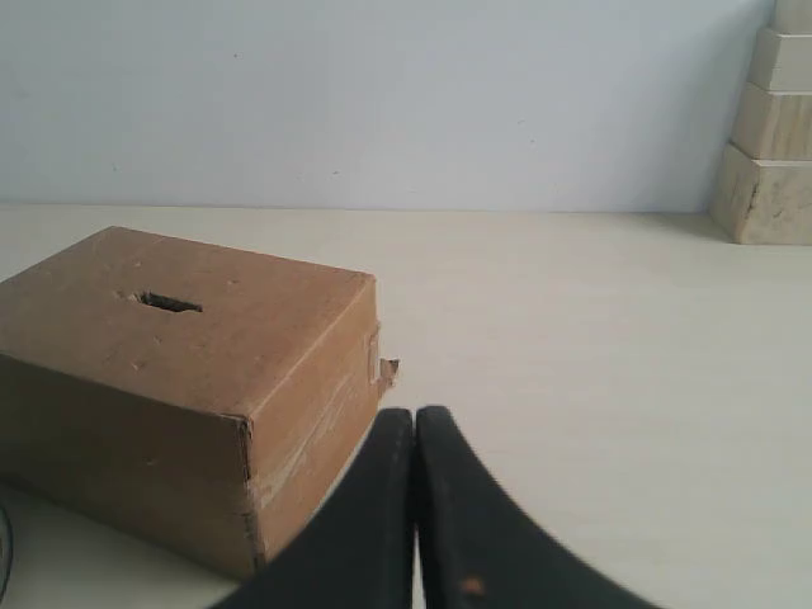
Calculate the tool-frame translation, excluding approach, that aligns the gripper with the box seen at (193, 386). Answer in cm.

9.0 centimetres to the left; 6.3 centimetres down.

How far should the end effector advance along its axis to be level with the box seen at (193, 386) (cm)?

~13.7 centimetres.

